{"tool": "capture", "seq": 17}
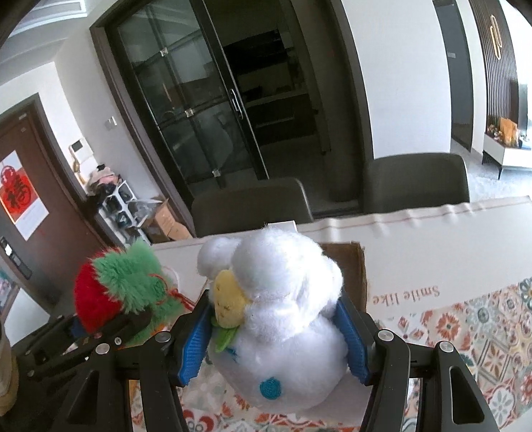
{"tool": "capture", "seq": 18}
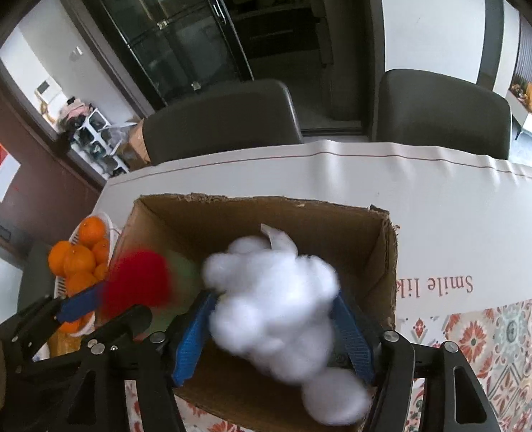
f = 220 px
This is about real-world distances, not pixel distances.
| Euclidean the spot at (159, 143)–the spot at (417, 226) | 547mm |
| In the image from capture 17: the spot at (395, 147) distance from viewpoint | 1177mm |
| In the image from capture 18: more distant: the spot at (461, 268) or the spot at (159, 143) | The spot at (159, 143) |
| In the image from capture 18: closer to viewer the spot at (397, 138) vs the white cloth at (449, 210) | The white cloth at (449, 210) |
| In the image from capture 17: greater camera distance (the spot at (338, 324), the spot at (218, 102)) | The spot at (218, 102) |
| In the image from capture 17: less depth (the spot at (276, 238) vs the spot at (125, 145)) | The spot at (276, 238) |
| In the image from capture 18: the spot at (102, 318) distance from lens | 148mm |
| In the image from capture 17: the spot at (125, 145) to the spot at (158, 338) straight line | 1836mm |
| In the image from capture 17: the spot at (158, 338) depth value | 70mm |
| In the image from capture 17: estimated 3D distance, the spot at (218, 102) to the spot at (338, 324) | 1476mm |
